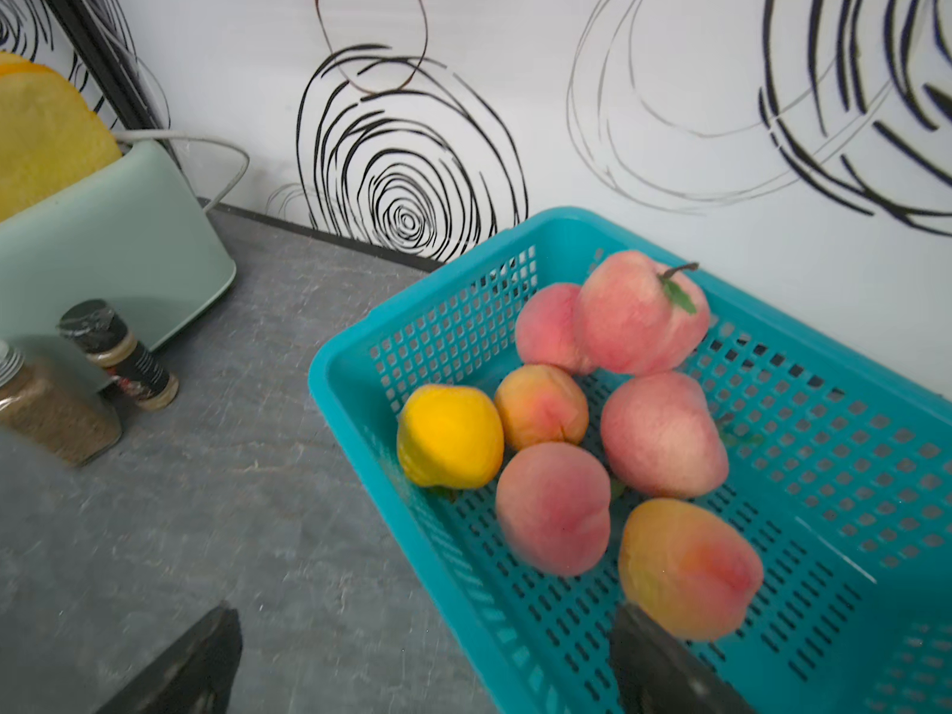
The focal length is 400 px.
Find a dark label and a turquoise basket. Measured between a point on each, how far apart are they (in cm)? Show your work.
Dark label: pixel (140, 376), depth ≈ 36.8 cm
Turquoise basket: pixel (866, 493), depth ≈ 24.0 cm
Difference across the image ≈ 53.0 cm
Depth difference = 36.8 - 24.0 = 12.8 cm
Distance = √(difference across the image² + depth difference²) = √(53.0² + 12.8²) = 54.5 cm
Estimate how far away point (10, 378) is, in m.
0.304
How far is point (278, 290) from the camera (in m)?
0.488
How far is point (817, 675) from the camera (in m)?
0.226
